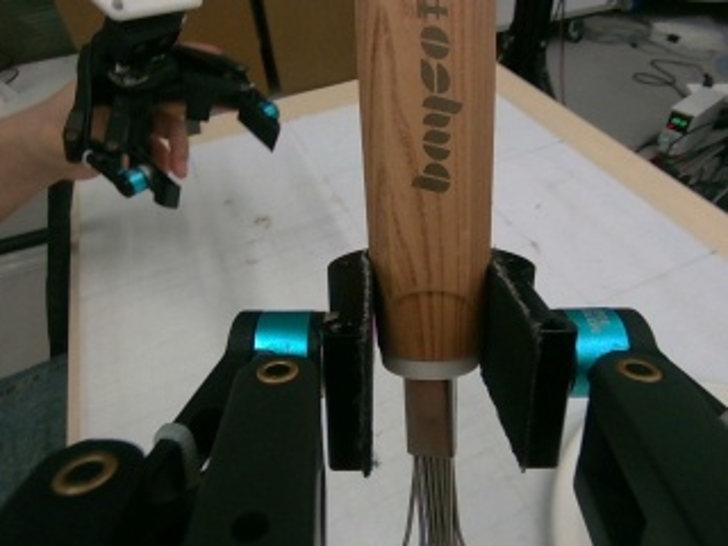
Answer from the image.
What is the distance between point (42,149) and point (590,351), measured point to point (mm)?

Straight-line distance, point (42,149) to point (590,351): 405 mm.

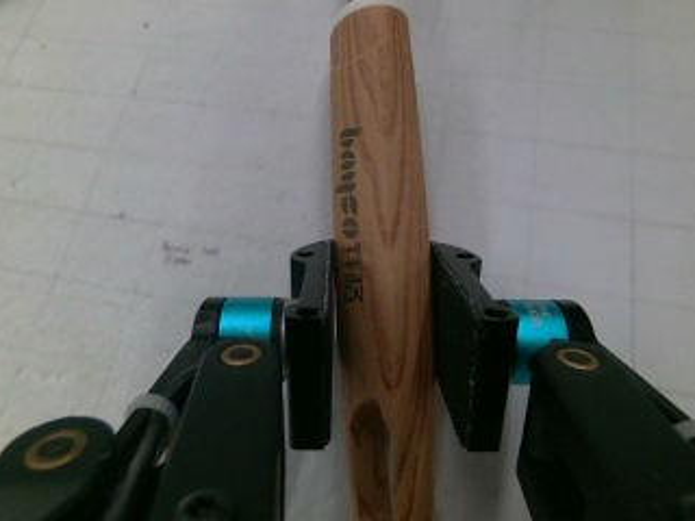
What is the distance between point (94,365) and point (100,231), measured point to point (mm)?

Straight-line distance, point (94,365) to point (100,231): 37 mm.

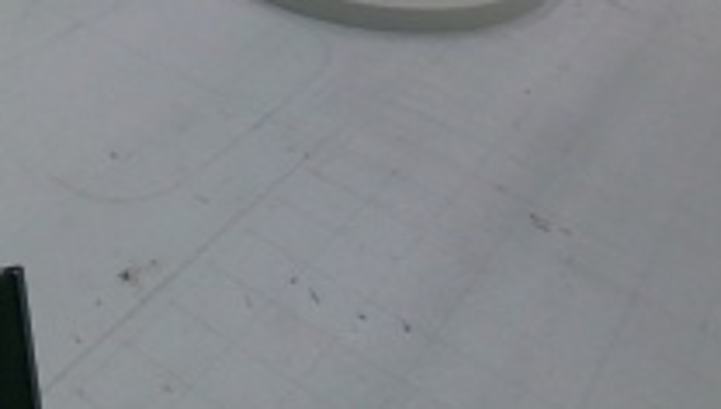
What is the distance between point (393,195) and point (223,95), measured point to point (mm)?

Straight-line distance, point (393,195) to point (223,95): 85 mm.

